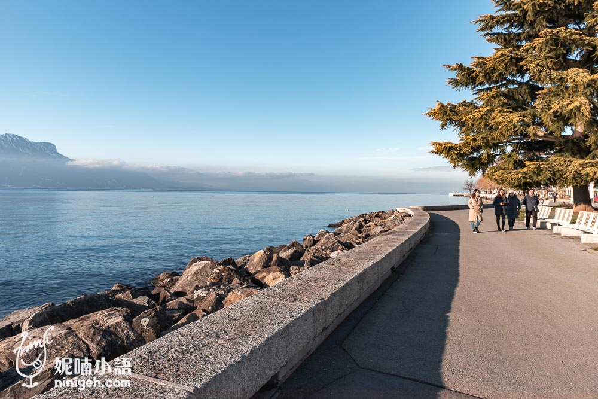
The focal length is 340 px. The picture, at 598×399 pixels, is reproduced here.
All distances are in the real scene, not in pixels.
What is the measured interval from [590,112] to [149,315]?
22.4 m

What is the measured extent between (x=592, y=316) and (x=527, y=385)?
2478mm

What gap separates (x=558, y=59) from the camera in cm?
2052

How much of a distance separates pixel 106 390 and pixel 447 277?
18.9 ft

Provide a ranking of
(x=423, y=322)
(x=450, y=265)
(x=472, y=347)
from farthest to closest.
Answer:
(x=450, y=265), (x=423, y=322), (x=472, y=347)

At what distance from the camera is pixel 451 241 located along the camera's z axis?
36.6 feet

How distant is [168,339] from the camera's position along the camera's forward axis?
98.7 inches

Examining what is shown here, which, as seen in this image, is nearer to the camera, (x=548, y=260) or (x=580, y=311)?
(x=580, y=311)

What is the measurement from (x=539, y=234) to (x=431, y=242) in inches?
231

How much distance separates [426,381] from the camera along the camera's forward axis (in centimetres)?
273

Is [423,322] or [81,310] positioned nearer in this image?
[423,322]

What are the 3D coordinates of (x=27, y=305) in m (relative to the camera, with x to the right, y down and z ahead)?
(-8.00, 3.13, 10.12)

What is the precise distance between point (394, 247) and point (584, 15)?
2358 centimetres

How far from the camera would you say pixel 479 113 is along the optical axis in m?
20.6

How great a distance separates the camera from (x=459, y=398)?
2523 mm

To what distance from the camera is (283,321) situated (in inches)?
110

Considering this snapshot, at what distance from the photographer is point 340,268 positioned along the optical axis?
15.5 feet

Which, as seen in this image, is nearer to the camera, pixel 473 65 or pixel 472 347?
pixel 472 347

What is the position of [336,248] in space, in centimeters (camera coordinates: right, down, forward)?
(110, 141, 991)

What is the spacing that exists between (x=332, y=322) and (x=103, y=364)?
7.14 ft

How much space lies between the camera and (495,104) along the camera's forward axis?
68.3 feet

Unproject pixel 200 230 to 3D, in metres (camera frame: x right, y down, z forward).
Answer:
(-8.32, 2.56, 28.91)

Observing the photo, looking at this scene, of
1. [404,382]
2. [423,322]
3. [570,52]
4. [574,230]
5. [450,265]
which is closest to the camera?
[404,382]
